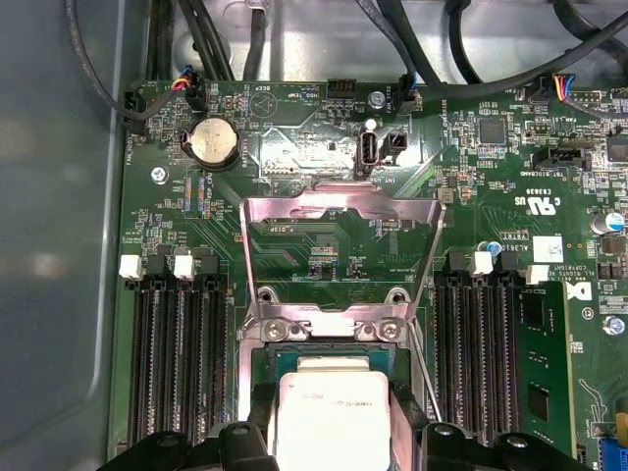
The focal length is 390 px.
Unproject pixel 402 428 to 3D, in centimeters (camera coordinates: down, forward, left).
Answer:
(6.2, 12.8, -3.0)

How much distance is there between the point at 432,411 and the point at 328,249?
3.09 inches

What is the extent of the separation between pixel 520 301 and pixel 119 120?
0.18 metres

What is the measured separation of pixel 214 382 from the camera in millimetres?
157

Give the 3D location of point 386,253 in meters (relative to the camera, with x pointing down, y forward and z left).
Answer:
(0.006, 0.166, -0.032)

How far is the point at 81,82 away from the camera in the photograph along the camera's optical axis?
5.56 inches

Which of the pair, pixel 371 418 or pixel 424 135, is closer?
pixel 371 418

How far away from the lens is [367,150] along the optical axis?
0.16 meters

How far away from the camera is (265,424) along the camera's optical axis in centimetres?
11.9

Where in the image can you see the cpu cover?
[335,206]

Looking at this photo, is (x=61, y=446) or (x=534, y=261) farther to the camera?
(x=534, y=261)

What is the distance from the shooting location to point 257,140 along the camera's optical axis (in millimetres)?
171

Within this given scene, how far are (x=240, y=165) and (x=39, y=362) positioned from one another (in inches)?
4.00

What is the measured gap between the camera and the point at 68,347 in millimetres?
135

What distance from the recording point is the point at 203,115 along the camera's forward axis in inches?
6.76

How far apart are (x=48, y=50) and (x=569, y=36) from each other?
22.8cm

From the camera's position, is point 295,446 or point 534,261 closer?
point 295,446

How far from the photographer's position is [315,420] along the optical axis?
145 mm
